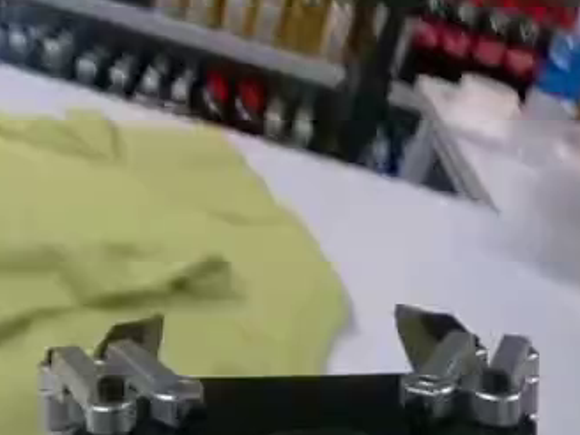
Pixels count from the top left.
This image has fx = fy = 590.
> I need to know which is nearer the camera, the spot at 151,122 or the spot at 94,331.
spot at 94,331
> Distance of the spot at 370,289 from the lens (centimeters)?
40.0
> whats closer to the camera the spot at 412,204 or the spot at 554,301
spot at 554,301
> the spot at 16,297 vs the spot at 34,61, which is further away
spot at 34,61
